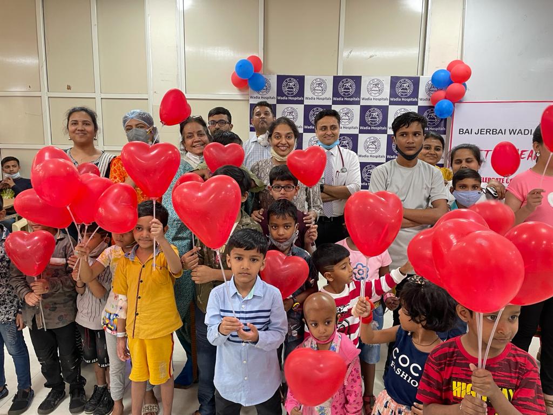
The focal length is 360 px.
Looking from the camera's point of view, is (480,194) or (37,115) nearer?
(480,194)

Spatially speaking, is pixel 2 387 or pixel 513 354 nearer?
pixel 513 354

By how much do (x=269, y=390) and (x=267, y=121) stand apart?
1961mm

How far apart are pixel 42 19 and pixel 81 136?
11.2 ft

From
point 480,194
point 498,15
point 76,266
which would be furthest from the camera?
point 498,15

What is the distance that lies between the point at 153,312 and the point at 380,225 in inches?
41.1

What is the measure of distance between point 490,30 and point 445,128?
1.14m

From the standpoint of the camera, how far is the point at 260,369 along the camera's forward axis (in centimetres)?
138

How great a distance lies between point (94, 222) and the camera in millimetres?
1860

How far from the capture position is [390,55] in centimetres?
426

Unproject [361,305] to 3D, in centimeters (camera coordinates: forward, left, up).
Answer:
(115, -27, -31)

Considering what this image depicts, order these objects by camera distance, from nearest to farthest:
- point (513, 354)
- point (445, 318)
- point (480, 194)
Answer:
point (513, 354) < point (445, 318) < point (480, 194)

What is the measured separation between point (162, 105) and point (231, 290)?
1.31 meters

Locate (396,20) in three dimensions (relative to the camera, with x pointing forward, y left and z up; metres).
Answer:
(4.18, -1.38, 2.15)

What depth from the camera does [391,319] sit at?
9.45ft

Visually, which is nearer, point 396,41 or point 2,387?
point 2,387

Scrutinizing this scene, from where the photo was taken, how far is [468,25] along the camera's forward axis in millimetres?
4078

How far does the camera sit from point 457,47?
13.6ft

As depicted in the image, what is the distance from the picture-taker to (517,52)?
4.07 m

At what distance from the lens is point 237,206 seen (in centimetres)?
129

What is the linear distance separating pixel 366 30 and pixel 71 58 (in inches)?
140

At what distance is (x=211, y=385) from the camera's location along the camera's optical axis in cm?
170

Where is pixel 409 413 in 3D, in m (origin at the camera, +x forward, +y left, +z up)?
(1.23, -0.45, -0.69)
